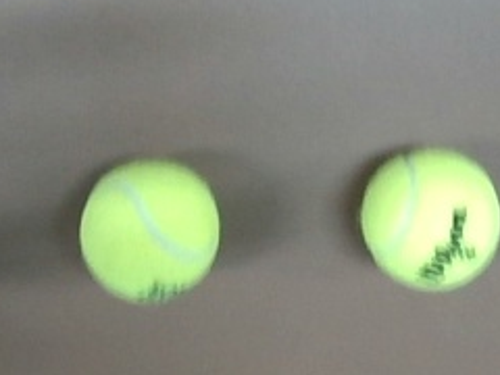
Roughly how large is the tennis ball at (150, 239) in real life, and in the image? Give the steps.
True size ≈ 6.7 cm
Opposite edges: (150, 161), (150, 303)
Size in the image = 303 - 161 = 142 px
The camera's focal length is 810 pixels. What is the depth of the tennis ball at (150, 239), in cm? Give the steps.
Depth = focal length × true size / size in the image = 810 × 6.7 / 142 = 38.2 cm
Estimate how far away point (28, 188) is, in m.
0.42
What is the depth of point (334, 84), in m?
0.41
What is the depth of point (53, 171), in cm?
41.5
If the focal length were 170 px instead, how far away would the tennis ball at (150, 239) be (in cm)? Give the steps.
Depth = focal length × true size / size in the image = 170 × 6.7 / 142 = 8.0 cm
